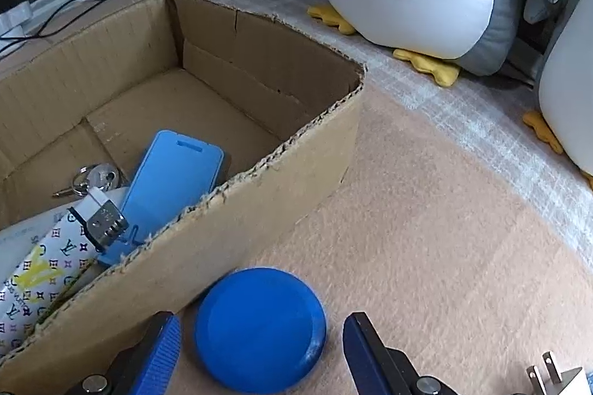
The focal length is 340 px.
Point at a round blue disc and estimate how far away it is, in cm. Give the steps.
Pixel: (260, 323)
Endpoints: (195, 330), (325, 330)
Apparent size = 325 - 195 = 130 px
Physical size ~ 4.9 cm
Depth = focal length * physical size / apparent size = 340 * 4.9 / 130 = 12.8 cm
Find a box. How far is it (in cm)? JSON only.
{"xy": [226, 77], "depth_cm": 18.9}
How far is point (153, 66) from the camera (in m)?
0.212
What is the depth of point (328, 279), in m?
0.143
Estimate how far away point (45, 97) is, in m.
0.173
